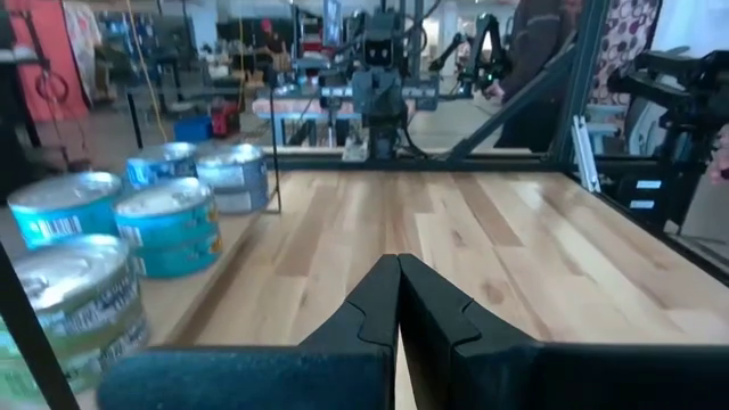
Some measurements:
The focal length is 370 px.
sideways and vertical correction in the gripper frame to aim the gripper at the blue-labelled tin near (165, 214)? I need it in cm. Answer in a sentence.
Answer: Go 17.8 cm to the left and 5.4 cm down.
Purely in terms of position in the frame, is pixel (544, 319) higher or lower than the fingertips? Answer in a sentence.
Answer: Pixel (544, 319) is lower in the frame.
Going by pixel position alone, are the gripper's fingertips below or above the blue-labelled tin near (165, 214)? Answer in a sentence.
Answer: The gripper's fingertips appear below the blue-labelled tin near (165, 214) in the camera image.
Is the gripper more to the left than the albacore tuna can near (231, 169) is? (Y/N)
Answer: N.
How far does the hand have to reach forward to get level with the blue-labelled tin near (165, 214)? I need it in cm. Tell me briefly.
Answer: Something like 18.8 cm.
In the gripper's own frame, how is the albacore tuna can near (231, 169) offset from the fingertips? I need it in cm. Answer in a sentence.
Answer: The TCP reaches the albacore tuna can near (231, 169) after a tool-frame translation of 17.1 cm to the left, 4.9 cm down and 32.6 cm forward.
